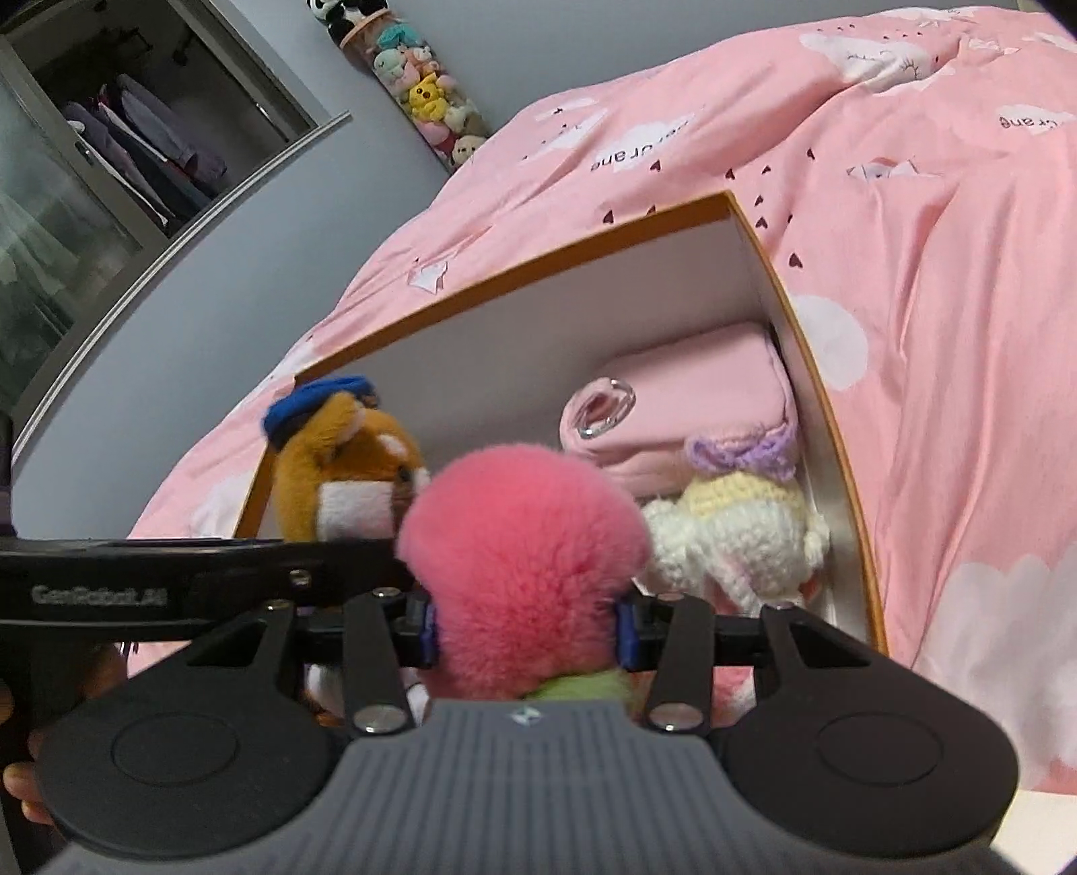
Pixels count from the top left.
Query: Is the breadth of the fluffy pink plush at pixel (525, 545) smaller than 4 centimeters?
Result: No
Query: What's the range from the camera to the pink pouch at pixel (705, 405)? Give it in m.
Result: Estimated at 0.223 meters.
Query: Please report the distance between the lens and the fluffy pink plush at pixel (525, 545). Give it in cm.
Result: About 10.6 centimeters from the camera.
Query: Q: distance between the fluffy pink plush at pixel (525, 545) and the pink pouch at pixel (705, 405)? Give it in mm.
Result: Somewhere around 149 millimeters.
